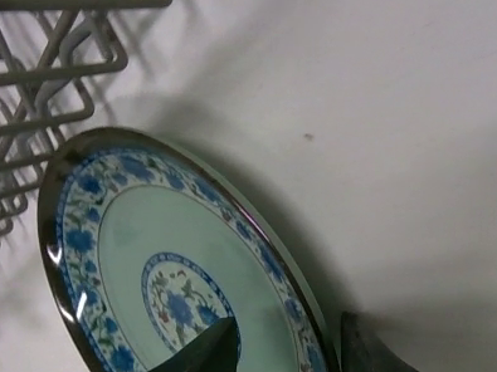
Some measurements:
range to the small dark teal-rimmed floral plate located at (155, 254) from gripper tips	55 millimetres
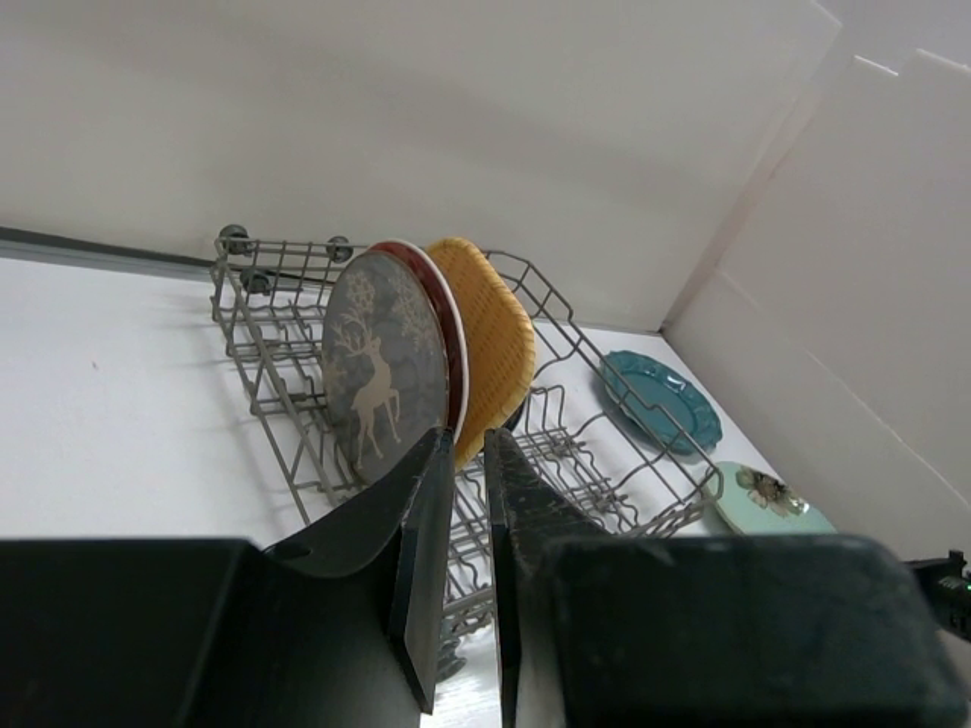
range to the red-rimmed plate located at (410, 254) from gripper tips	358 millimetres
